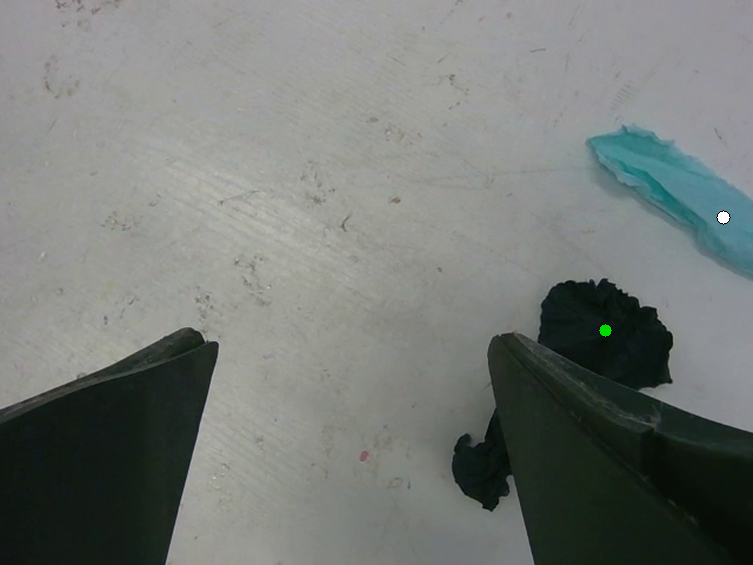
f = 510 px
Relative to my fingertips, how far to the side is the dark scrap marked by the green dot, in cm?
right by 12.2
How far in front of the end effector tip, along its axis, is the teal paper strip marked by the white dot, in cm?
10.2
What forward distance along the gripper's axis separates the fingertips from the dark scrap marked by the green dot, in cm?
5.7
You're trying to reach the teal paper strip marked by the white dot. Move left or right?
right
